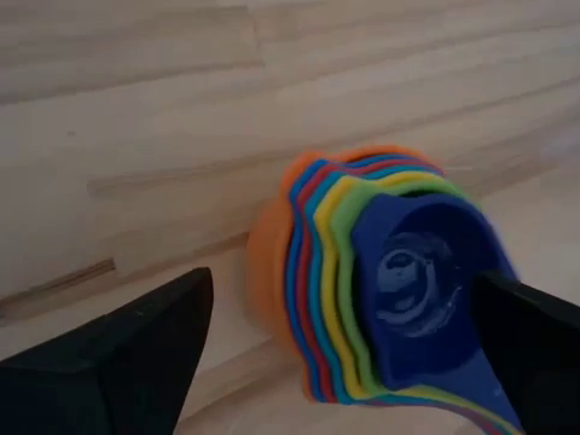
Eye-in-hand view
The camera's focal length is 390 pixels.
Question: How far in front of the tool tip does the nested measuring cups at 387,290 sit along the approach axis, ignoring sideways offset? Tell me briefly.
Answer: I'd say 0.011 meters.

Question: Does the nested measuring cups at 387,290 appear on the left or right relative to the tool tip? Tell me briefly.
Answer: Pretty sure it's right.

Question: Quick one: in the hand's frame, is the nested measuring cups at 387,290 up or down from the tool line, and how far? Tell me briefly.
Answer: Approximately 0.006 meters down.

